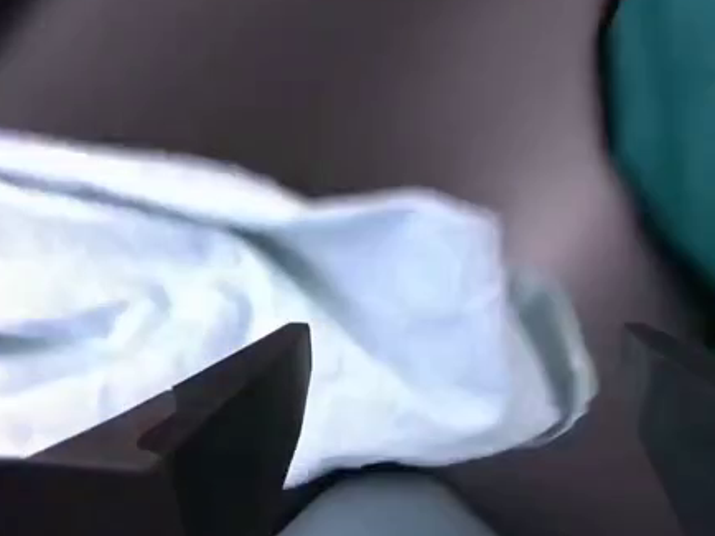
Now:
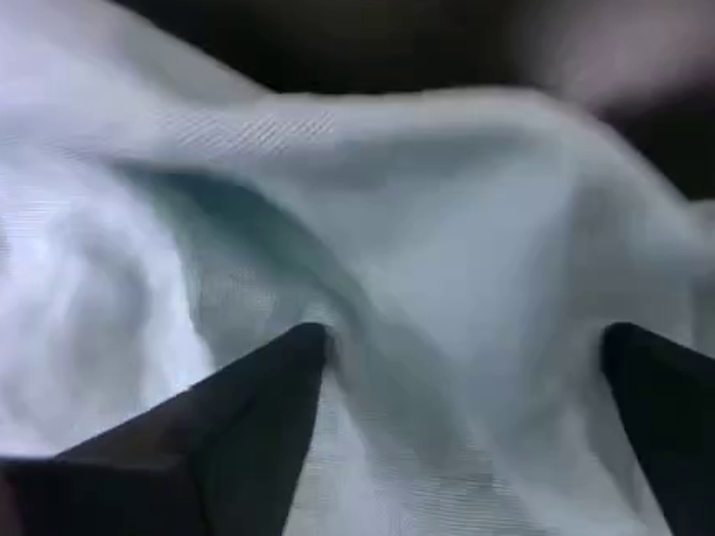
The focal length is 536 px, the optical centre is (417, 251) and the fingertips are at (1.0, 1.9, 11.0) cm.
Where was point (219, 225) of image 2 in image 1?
[286, 272]
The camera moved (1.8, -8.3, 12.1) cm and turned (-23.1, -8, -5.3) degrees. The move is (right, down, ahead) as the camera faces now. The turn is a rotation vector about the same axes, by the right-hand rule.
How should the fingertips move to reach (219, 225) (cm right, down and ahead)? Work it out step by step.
Same point in image 1: (286, 272)
Lens distortion: small
Corrected for the turn = (286, 272) rotated by (23.1, 8, 5.3) degrees = (367, 39)
Shift in y = 39 - 225 = -186 px
Pixels from centre = 39 - 251 = -212 px
Depth = (focal length * move down - pixels from centre * move ahead) / shift = (536 * (-8.3) - (-212) * 12.1) / (-186) = (-4448.8 - (-2565.2)) / (-186) = -1883.6 / (-186) = 10.1 cm
Right of the camera = (x - centre x) * depth / focal length = (219 - 417) * 10.1 / 536 = -3.7 cm
Down from the camera = (y - centre y) * depth / focal length = (225 - 251) * 10.1 / 536 = -0.5 cm
From the fingertips = (right, down, depth) - fingertips = (-3.7, -0.5, 10.1) - (1.0, 1.9, 11.0) = (-4.7, -2.4, -0.9) cm
Would closing now pinch that exact spot? no
